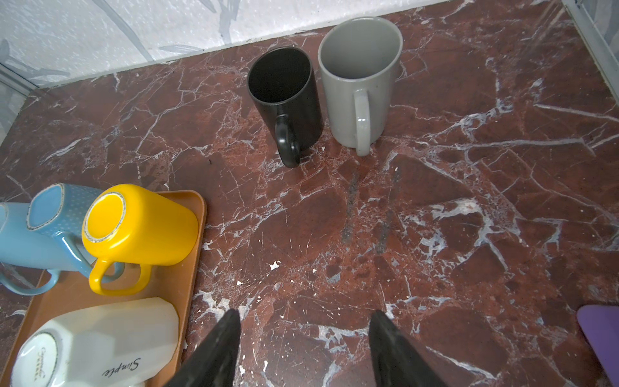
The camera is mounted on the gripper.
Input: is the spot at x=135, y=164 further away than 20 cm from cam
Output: yes
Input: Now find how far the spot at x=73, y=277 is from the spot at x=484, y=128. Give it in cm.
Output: The actual distance between the spot at x=484, y=128 and the spot at x=73, y=277 is close to 62.1 cm.
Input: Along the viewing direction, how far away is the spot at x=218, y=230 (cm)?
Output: The spot at x=218, y=230 has a depth from the camera of 31.1 cm.
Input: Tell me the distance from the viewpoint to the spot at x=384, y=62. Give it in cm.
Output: The estimated depth of the spot at x=384, y=62 from the camera is 24.0 cm.
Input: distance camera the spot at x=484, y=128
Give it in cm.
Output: The camera is separated from the spot at x=484, y=128 by 27.5 cm.
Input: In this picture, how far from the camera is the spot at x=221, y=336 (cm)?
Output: In camera coordinates, the spot at x=221, y=336 has a depth of 7.5 cm.
